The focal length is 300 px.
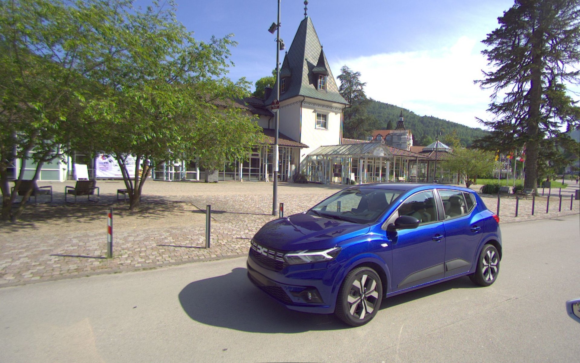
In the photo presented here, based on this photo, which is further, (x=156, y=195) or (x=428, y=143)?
(x=428, y=143)

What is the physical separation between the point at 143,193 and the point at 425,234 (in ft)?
41.9

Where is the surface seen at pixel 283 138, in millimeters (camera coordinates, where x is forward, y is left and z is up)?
(28134, 822, 4076)

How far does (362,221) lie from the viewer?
3.64m

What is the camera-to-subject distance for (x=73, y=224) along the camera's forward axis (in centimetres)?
739

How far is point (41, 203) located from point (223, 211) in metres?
5.88

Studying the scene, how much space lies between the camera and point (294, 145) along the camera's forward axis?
29.1 m

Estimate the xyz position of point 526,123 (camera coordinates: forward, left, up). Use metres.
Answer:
(24.95, -19.65, 4.83)

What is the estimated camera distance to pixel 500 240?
15.6ft

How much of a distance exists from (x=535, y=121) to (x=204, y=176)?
2706 centimetres

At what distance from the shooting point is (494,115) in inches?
1060

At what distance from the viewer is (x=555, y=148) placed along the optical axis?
82.7ft

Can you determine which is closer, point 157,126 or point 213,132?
point 157,126

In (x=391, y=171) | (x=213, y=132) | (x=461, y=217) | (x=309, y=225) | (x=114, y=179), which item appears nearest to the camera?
(x=309, y=225)

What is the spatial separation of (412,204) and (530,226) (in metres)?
9.24

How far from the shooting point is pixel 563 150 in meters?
25.0

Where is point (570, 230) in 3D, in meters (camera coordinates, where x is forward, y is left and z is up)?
(9.56, -8.93, -1.44)

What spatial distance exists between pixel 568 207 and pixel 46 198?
2512 cm

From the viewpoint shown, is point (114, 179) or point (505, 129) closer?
point (114, 179)

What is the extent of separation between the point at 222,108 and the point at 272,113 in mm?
1890

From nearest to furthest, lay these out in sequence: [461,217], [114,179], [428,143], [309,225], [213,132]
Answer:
[309,225] → [461,217] → [213,132] → [114,179] → [428,143]

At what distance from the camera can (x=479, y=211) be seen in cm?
447

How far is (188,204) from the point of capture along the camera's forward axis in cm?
1131
